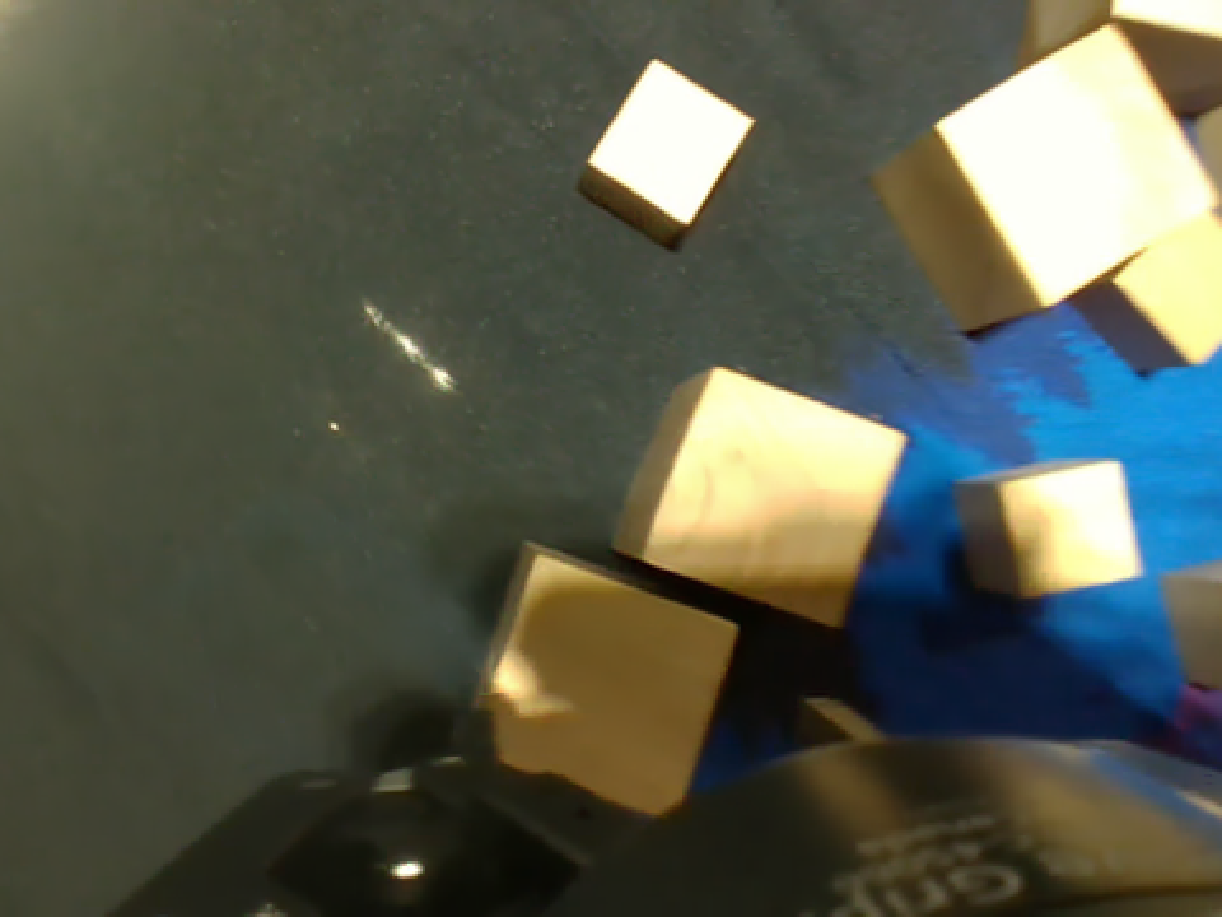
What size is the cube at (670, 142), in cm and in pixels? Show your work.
True span ≈ 3.7 cm
Edge pixels: (624, 218), (703, 90)
Apparent span = √((703 - 624)² + (218 - 90)²) = 150 px
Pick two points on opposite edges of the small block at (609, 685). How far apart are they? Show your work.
True span ≈ 5.1 cm
Edge pixels: (498, 648), (708, 718)
Apparent span = √((708 - 498)² + (718 - 648)²) = 221 px
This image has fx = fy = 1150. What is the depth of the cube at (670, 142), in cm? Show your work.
Depth = focal length × true span / apparent span = 1150 × 3.7 / 150 = 28.4 cm
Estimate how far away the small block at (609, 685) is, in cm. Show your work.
Depth = focal length × true span / apparent span = 1150 × 5.1 / 221 = 26.5 cm
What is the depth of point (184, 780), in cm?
31.4
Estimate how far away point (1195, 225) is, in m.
0.288
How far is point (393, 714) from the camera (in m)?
0.314
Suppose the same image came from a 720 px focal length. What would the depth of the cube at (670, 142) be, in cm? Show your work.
Depth = focal length × true span / apparent span = 720 × 3.7 / 150 = 17.8 cm
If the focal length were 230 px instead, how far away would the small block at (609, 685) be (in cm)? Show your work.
Depth = focal length × true span / apparent span = 230 × 5.1 / 221 = 5.3 cm
